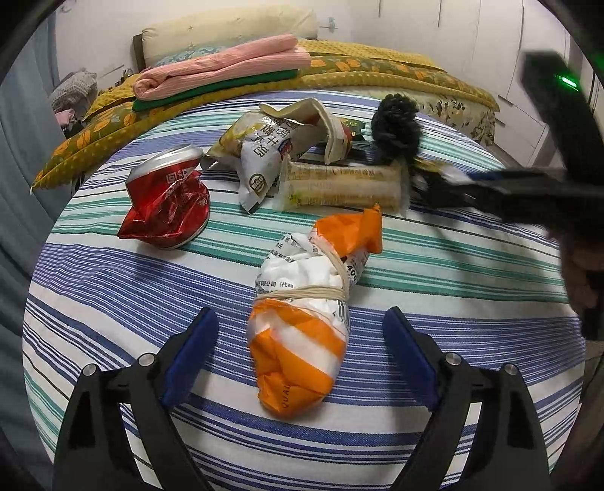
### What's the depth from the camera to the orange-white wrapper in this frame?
approx. 8.1 cm

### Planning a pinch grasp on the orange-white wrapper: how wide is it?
approx. 4.2 cm

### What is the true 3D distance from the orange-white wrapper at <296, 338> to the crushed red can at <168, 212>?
approx. 11.6 cm

